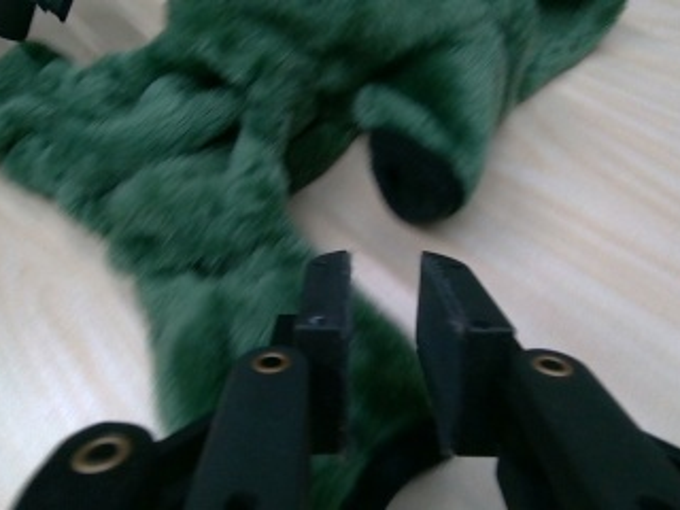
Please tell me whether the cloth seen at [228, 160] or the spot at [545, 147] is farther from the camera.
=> the spot at [545, 147]
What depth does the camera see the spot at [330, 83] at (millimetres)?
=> 164 mm
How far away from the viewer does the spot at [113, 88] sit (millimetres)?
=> 170 mm
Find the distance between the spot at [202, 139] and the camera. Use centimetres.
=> 15.9 cm
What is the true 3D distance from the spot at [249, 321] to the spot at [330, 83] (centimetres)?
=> 9.2 cm
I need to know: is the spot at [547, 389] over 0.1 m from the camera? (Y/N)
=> N
